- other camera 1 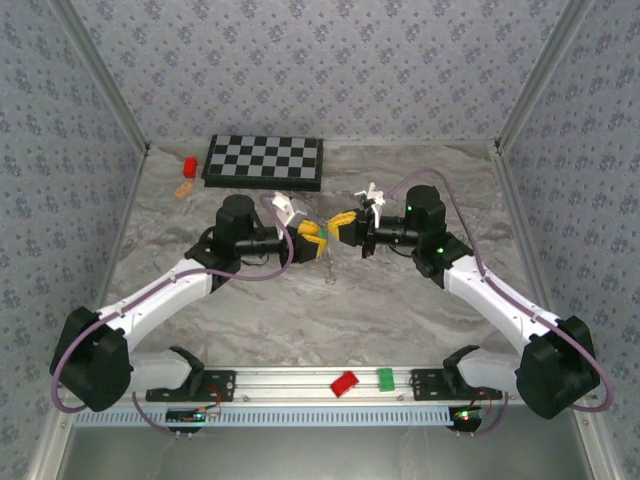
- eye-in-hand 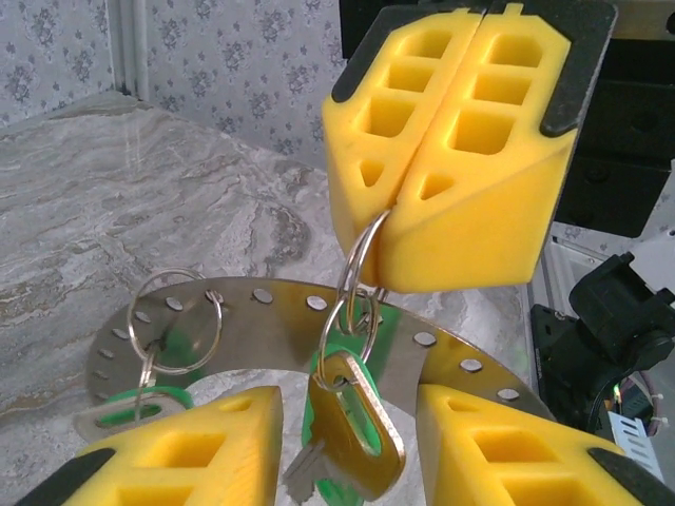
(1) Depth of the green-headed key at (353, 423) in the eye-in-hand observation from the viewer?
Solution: 0.084 m
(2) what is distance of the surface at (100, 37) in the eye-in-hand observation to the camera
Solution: 0.670 m
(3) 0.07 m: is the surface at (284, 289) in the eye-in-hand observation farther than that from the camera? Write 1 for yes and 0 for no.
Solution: 1
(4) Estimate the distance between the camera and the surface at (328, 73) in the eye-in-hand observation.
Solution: 0.661 m
